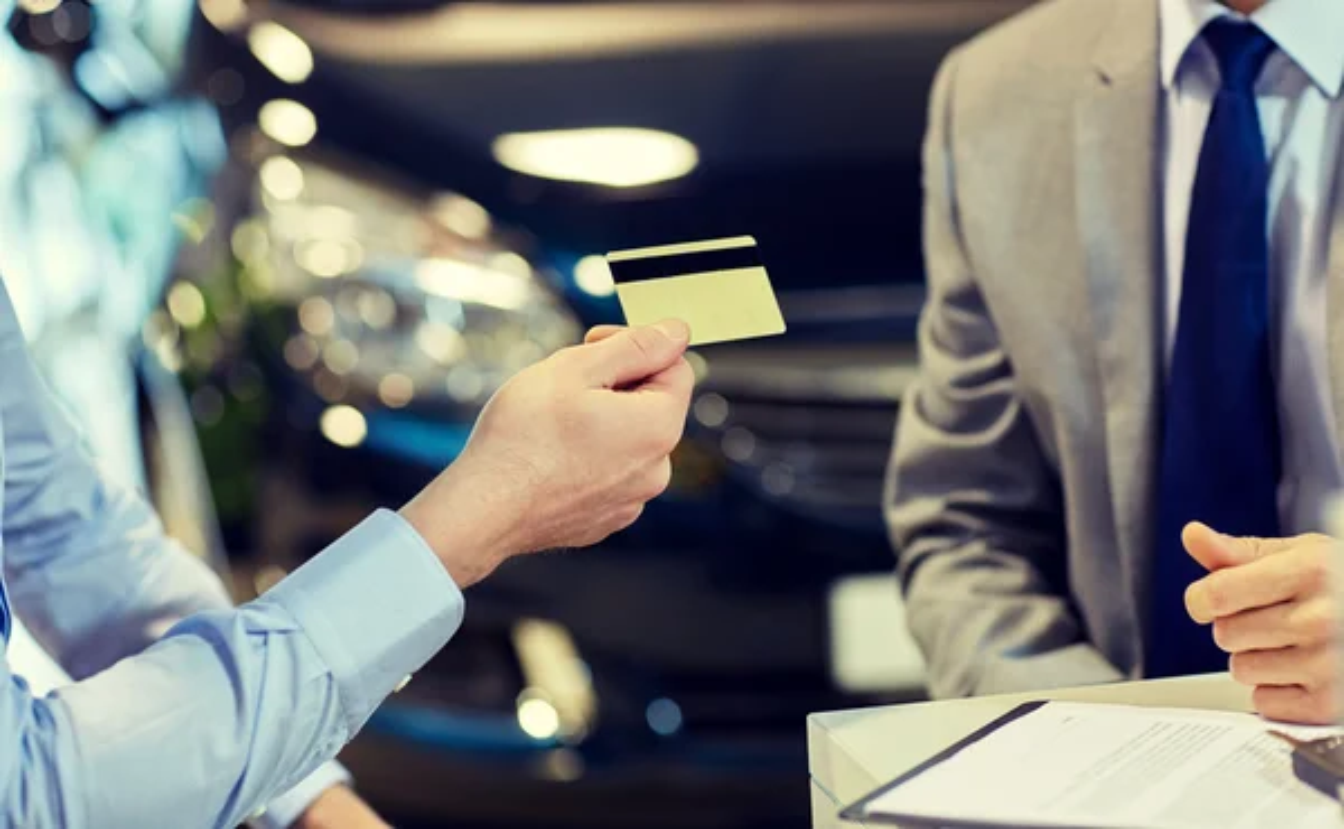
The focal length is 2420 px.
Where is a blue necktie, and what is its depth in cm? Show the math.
Location: (1217, 361)
Opposite edges: (1190, 671), (1248, 25)
Size in the image = √((1248 − 1190)² + (671 − 25)²) = 649 px
Actual size ≈ 39.1 cm
Depth = focal length × actual size / size in the image = 2420 × 39.1 / 649 = 145.8 cm
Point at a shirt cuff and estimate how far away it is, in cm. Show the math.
Location: (372, 610)
Opposite edges: (348, 738), (390, 511)
Size in the image = √((390 − 348)² + (738 − 511)²) = 231 px
Actual size ≈ 11.2 cm
Depth = focal length × actual size / size in the image = 2420 × 11.2 / 231 = 117.3 cm
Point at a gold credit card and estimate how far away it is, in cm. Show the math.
Location: (700, 290)
Opposite edges: (612, 274), (778, 303)
Size in the image = √((778 − 612)² + (303 − 274)²) = 169 px
Actual size ≈ 8.5 cm
Depth = focal length × actual size / size in the image = 2420 × 8.5 / 169 = 121.7 cm
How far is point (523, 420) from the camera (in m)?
1.204
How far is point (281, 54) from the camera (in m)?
2.030
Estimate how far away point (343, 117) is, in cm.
199.6
